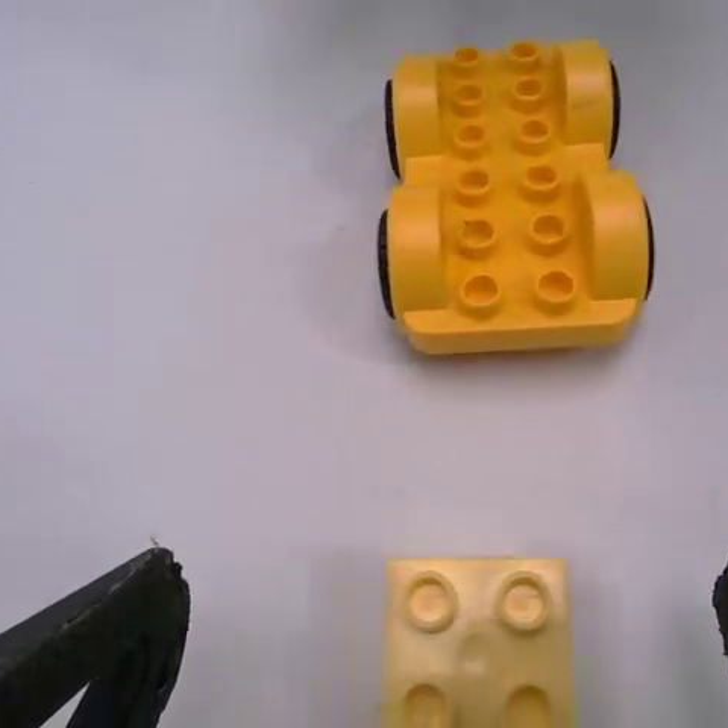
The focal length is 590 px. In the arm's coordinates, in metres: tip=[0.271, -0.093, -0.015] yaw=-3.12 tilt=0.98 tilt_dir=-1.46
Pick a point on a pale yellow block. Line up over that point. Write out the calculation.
Pale yellow block: pixel (475, 645)
Going straight down, the gripper lands at: (451, 592)
Error right in the image ~ 0.004 m
Error up in the image ~ -0.009 m
Image right, in the arm's axes = (cos(yaw), sin(yaw)) = (cos(-3.12), sin(-3.12)) = (-1.000, -0.022)
Image up, in the arm's axes = (-sin(yaw), cos(yaw)) = (0.022, -1.000)
Move = error right * image right + error up * image up = 0.004 * (-1.000, -0.022) + (-0.009) * (0.022, -1.000) = (-0.004, 0.009) m
Goal = tip + move = (0.271, -0.093) + (-0.004, 0.009) = (0.267, -0.084) m
Length of the move = sqrt((-0.004)**2 + 0.009**2) = 0.010 m
Lined up before moving (within 0.02 m)? 0.010 < 0.02, so yes
